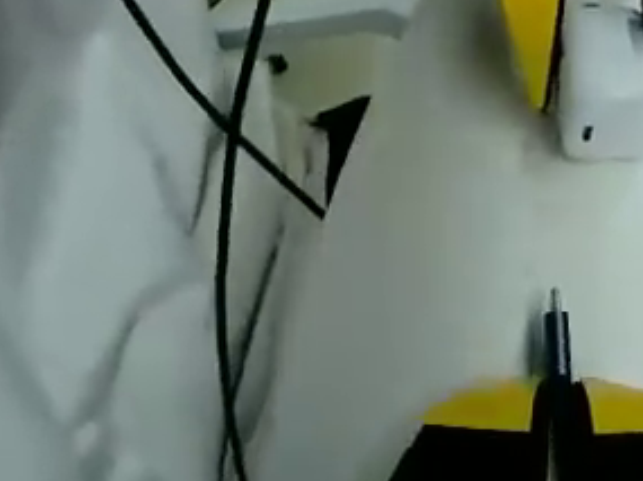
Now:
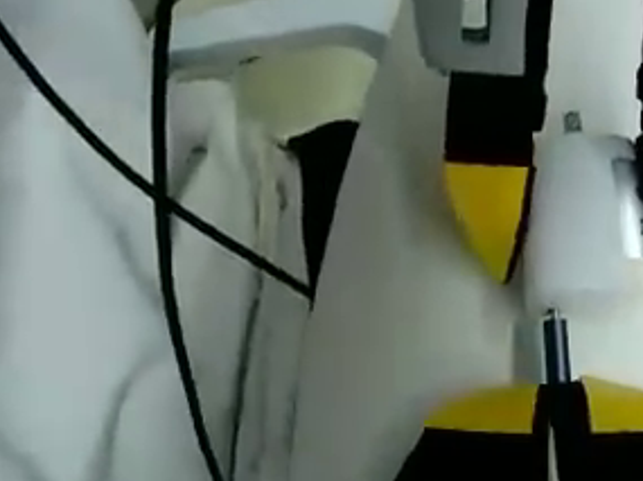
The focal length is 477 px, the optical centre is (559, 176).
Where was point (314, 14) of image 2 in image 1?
[350, 3]
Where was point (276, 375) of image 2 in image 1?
[285, 321]
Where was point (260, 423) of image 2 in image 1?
[264, 366]
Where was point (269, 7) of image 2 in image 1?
out of view
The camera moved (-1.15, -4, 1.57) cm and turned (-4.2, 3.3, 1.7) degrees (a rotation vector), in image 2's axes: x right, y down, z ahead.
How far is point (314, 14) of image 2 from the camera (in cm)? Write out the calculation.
In image 1: (350, 3)
Lens distortion: too large to triangulate
Estimated depth ≈ 31.3 cm
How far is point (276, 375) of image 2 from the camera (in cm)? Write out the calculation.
In image 1: (285, 321)
Lens distortion: too large to triangulate
Estimated depth ≈ 21.7 cm
